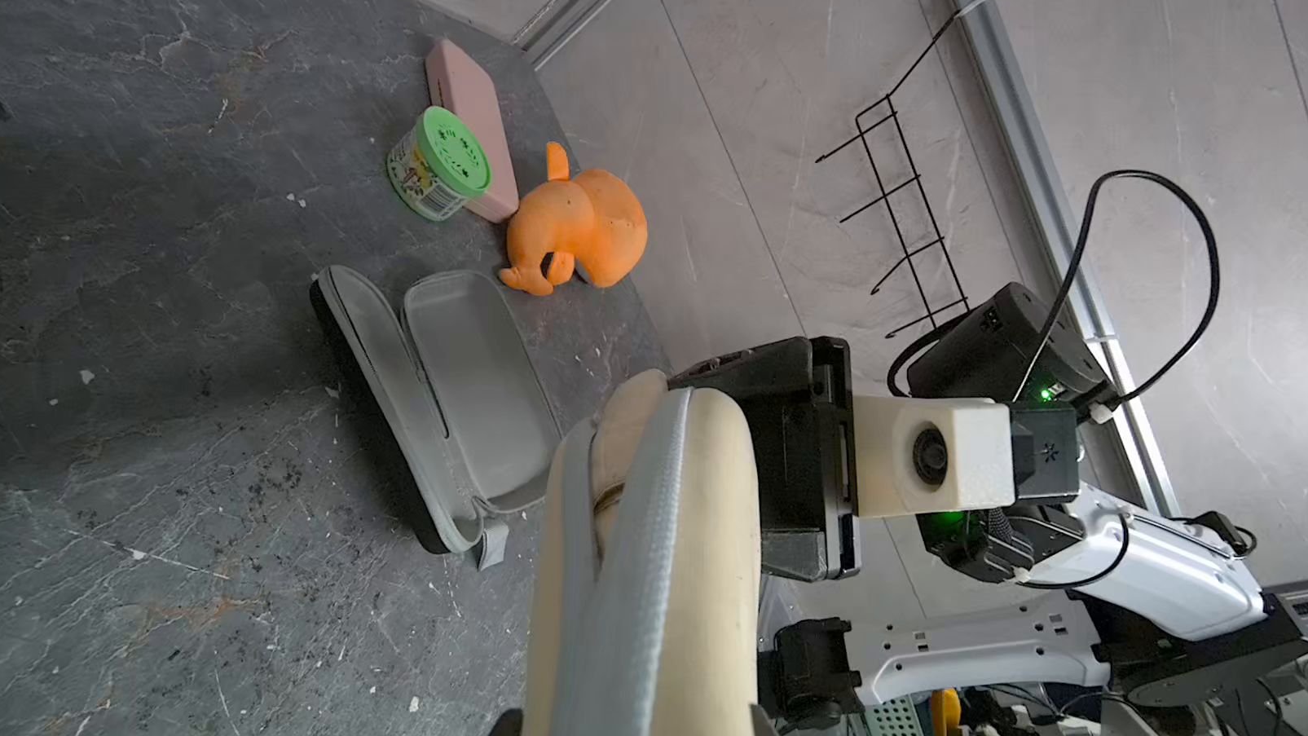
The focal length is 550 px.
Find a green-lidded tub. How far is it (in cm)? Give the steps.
Location: (438, 169)
Opposite edges: (404, 201), (472, 133)
Apparent span = √((472 - 404)² + (201 - 133)²) = 96 px
Real span ≈ 8.0 cm
Distance = focal length · real span / apparent span = 550 · 8.0 / 96 = 45.8 cm
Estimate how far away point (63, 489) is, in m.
0.224
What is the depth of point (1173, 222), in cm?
59.1
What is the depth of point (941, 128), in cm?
64.3
